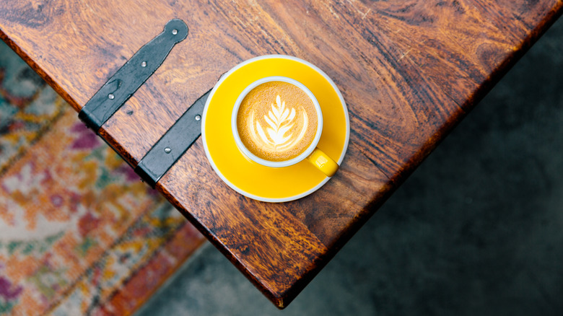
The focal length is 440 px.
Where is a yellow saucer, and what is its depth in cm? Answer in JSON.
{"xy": [252, 170], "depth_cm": 46.2}
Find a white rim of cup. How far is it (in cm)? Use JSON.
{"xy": [268, 161], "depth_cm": 42.9}
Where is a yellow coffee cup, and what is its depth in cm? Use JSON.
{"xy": [280, 125], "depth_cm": 43.5}
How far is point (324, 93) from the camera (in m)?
0.46
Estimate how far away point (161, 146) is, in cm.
46.8
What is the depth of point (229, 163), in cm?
46.2
